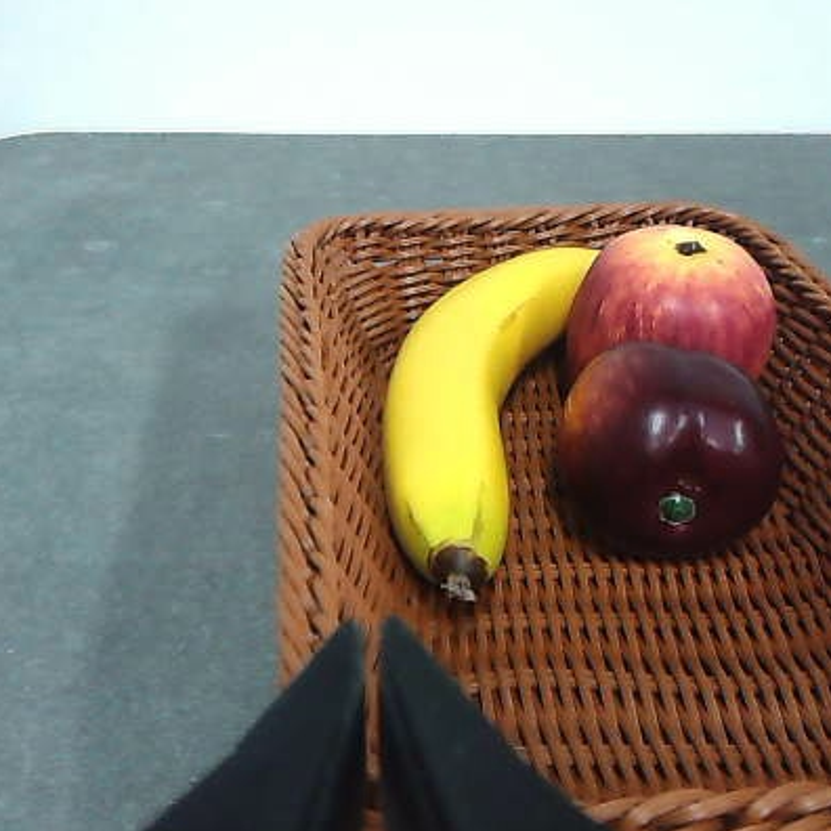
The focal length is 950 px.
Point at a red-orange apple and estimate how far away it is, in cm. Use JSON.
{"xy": [672, 299], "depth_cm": 31.6}
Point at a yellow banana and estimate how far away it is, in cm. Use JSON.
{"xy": [458, 420], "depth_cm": 29.3}
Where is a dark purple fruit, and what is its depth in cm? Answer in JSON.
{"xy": [666, 445], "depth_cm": 27.0}
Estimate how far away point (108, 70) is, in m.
0.672
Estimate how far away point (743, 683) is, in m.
0.258
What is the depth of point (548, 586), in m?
0.289
